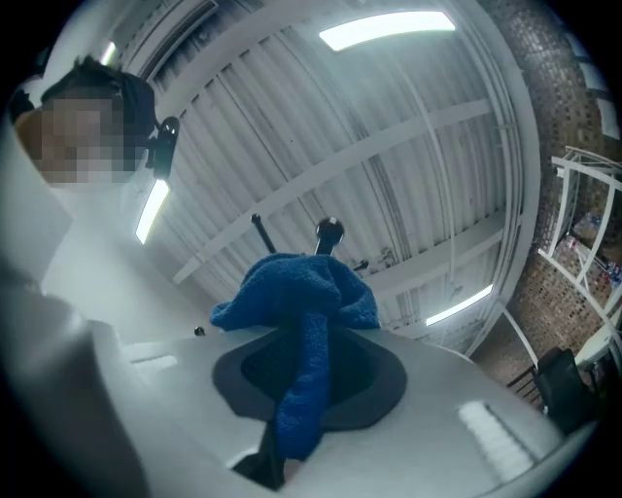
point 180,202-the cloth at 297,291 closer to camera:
The cloth at 297,291
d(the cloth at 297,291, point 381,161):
1.68 meters
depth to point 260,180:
1.50 meters
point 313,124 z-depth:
1.20 meters
